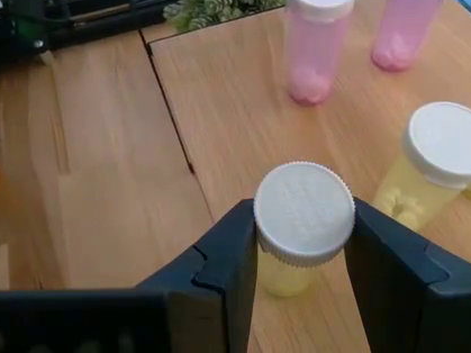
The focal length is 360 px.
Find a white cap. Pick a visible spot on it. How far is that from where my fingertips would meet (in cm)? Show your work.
Where the fingertips would meet: pixel (303, 213), depth ≈ 10.9 cm
White cap: pixel (302, 197), depth ≈ 9.5 cm
Forward = object depth − fingertip depth = 9.5 − 10.9 = -1.4 cm
Right of the fingertips ≈ -0.2 cm
Down from the fingertips ≈ -0.6 cm
Straight-line distance = √(forward² + right² + down²) = √((-1.4)² + (-0.2)² + (-0.6)²) = 1.5 cm
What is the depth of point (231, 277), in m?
0.065
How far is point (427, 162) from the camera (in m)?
0.102
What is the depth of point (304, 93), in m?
0.184
